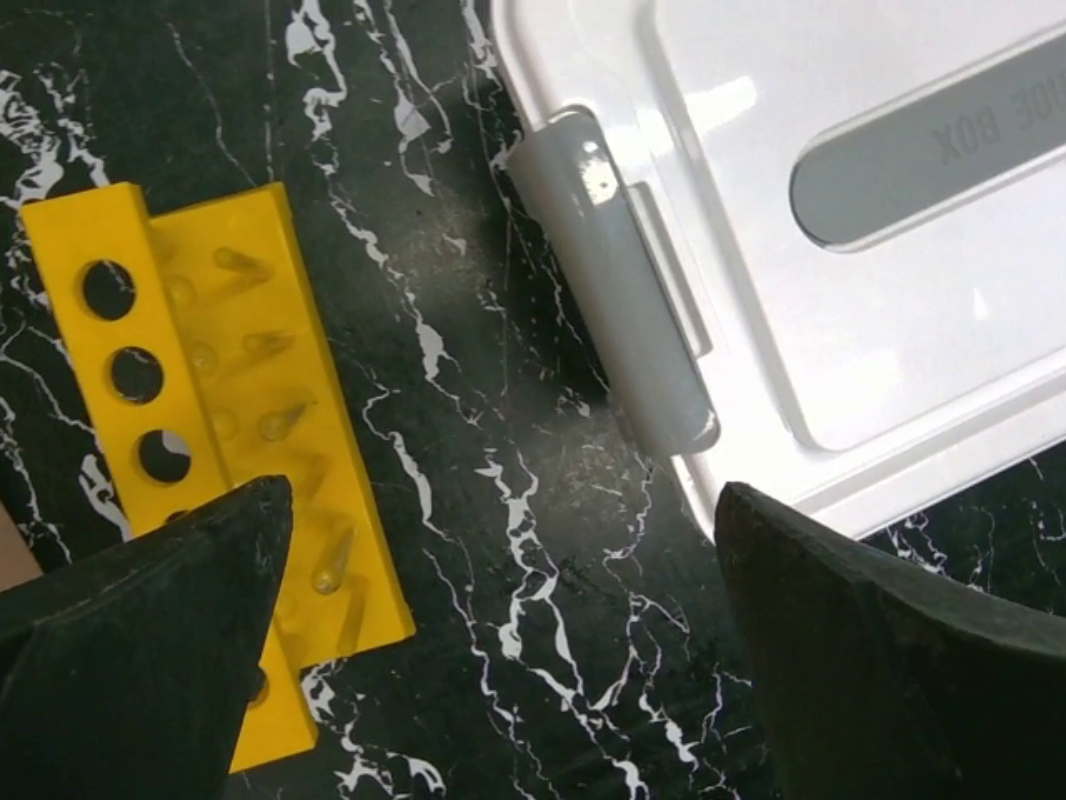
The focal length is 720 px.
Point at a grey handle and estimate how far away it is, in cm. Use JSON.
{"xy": [567, 175], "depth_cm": 21.0}
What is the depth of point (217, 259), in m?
0.27
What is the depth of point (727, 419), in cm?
22.3
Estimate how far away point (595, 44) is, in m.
0.20
